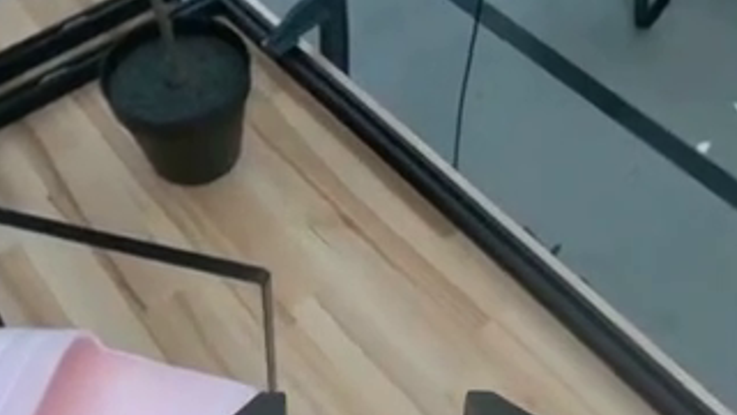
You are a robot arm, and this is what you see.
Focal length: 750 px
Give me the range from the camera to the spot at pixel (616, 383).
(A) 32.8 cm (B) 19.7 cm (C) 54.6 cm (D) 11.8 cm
(C) 54.6 cm
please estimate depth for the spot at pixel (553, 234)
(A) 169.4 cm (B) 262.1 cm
(A) 169.4 cm
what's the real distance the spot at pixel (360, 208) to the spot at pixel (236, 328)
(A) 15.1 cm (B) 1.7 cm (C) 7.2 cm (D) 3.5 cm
(A) 15.1 cm
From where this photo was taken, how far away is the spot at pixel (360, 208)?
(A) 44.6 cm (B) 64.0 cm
(B) 64.0 cm
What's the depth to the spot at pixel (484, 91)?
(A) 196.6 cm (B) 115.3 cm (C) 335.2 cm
(A) 196.6 cm
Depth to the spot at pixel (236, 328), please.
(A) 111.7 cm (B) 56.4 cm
(B) 56.4 cm
